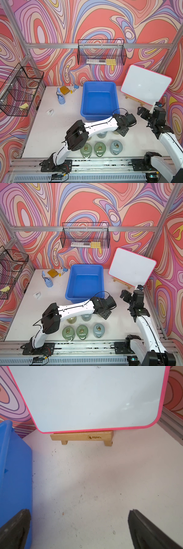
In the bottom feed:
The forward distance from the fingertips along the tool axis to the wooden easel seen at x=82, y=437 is 8 inches.
